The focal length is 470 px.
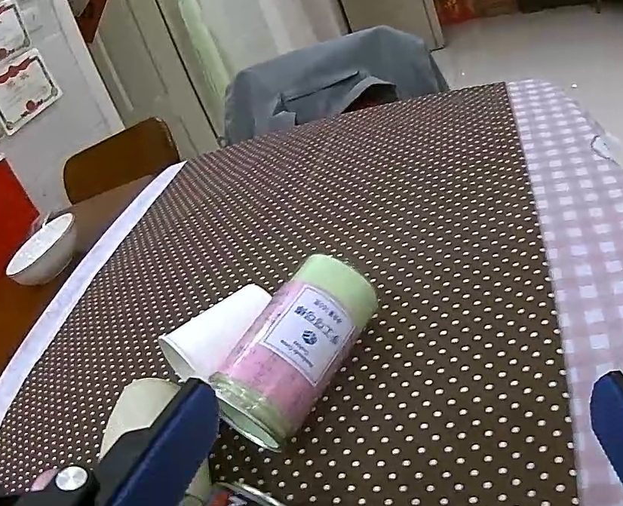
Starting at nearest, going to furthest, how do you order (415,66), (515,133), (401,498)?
(401,498) → (515,133) → (415,66)

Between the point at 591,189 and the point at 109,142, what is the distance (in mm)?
1166

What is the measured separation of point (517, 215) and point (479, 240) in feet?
0.143

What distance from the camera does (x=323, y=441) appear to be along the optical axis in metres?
0.292

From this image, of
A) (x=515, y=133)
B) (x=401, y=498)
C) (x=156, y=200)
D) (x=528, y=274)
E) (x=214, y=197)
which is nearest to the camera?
(x=401, y=498)

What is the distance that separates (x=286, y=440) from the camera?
276 millimetres

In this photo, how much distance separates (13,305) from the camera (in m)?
0.739

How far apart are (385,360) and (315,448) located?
82 millimetres

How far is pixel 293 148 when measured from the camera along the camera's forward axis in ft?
2.345

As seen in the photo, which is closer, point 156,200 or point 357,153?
point 357,153

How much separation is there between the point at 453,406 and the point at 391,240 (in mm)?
194

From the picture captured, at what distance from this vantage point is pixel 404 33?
88.9 centimetres

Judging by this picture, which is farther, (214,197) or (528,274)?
(214,197)

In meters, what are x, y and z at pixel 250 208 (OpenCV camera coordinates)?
(-0.082, -0.058, 0.610)

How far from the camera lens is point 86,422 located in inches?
15.90

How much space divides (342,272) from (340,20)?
3.616 metres

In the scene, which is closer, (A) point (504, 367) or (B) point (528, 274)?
(A) point (504, 367)

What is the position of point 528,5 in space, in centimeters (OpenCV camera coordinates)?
(191.7, -234.3, 356.4)

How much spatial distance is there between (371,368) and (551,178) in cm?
26.3

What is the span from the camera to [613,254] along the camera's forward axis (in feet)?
1.003

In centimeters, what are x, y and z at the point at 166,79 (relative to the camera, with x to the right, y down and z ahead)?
(-83.3, -93.4, 236.7)

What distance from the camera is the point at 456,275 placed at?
0.363 m

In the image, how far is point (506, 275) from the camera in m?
0.339
